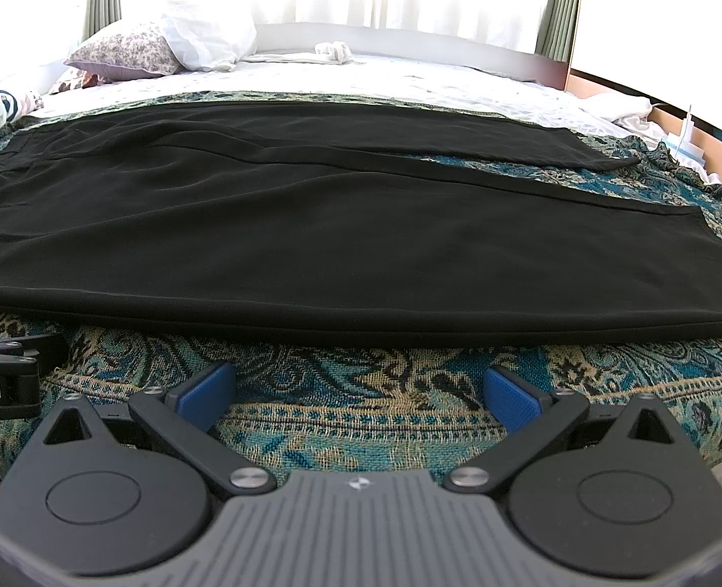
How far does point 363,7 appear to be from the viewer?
130.0 centimetres

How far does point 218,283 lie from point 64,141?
0.360 meters

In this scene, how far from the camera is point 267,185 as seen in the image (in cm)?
27.2

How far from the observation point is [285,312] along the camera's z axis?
15.4 cm

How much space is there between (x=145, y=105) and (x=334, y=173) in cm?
46.7

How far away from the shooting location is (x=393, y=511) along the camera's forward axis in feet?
0.165

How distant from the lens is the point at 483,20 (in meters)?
1.332

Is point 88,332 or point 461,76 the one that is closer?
point 88,332

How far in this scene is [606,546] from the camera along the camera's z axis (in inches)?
1.41

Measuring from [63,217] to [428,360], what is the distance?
0.278 meters

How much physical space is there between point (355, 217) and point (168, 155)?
0.194 m

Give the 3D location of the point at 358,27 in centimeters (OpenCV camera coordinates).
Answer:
(-1.1, -116.1, 136.4)

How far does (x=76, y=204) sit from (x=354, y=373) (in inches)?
10.39

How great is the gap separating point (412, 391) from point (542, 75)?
191.9 centimetres

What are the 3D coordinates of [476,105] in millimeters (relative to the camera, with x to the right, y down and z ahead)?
(235, -381, 678)

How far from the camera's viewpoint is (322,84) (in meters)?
0.705

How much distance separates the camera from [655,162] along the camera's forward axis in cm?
49.7

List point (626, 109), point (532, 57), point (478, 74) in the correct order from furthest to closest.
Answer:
1. point (532, 57)
2. point (478, 74)
3. point (626, 109)

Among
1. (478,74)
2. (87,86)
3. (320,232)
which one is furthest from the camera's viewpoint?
(478,74)

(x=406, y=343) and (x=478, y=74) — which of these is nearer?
(x=406, y=343)

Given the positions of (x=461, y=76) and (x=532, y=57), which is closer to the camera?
(x=461, y=76)

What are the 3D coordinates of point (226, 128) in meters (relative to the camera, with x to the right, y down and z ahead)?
(-0.135, -0.164, 0.336)

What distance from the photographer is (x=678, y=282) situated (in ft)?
0.734
